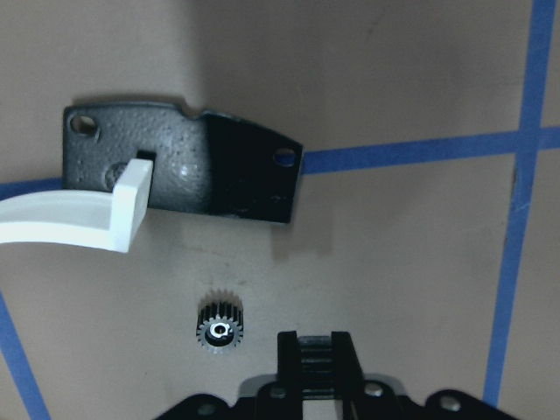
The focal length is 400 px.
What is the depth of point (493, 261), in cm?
20.1
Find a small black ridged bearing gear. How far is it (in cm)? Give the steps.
Position in the image: (220, 318)
Opposite edges: (220, 302), (220, 353)
Span in pixels = 353 - 302 = 51 px
Actual span ~ 2.4 cm
Depth = focal length * actual span / span in pixels = 400 * 2.4 / 51 = 18.8 cm
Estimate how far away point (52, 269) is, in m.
0.177
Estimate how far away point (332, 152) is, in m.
0.171
